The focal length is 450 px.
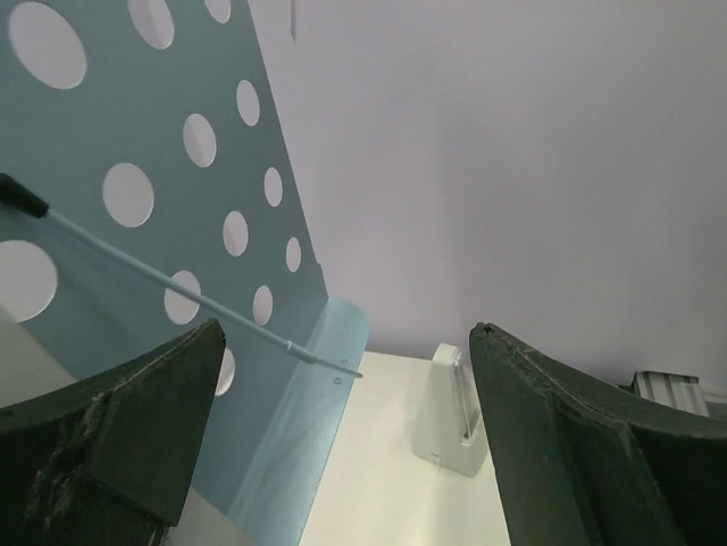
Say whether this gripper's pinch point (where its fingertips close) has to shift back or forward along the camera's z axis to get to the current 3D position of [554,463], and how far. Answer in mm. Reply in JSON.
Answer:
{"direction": "back", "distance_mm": 63}

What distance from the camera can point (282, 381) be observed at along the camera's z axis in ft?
0.816

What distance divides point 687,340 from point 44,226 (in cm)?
84.4

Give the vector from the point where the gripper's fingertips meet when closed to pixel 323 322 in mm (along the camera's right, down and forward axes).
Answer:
(-22, 10, 144)

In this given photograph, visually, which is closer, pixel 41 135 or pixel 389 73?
pixel 41 135

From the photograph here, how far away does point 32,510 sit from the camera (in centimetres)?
6.5

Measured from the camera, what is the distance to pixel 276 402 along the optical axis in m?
0.242

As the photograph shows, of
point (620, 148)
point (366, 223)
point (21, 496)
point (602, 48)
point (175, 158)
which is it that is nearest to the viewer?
point (21, 496)

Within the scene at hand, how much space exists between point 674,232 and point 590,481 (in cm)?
67.4

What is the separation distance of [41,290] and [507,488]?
0.428ft

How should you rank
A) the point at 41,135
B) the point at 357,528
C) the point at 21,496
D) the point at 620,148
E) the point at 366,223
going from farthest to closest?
the point at 366,223, the point at 357,528, the point at 620,148, the point at 41,135, the point at 21,496

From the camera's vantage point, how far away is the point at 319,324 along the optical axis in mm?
292

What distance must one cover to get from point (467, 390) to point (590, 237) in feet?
0.949

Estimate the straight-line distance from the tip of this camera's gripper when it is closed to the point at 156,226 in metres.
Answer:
0.075

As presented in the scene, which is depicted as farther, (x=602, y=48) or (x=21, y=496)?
(x=602, y=48)

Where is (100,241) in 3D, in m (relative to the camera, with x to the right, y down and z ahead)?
(-0.079, -0.011, 0.130)

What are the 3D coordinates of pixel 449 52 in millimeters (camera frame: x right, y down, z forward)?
(107, -291, 570)

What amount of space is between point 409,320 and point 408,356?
94mm

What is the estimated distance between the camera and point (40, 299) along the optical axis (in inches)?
4.46

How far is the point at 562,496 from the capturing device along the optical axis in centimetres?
8.2

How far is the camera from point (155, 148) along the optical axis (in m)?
0.149

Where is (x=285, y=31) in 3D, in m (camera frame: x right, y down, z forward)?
(-0.113, -0.344, 0.616)

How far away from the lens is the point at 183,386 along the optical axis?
4.59 inches

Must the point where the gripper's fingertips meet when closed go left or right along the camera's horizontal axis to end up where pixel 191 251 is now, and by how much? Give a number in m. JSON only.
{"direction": "left", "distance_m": 0.061}

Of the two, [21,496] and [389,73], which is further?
[389,73]

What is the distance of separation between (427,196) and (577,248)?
0.240m

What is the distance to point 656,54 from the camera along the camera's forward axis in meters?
0.508
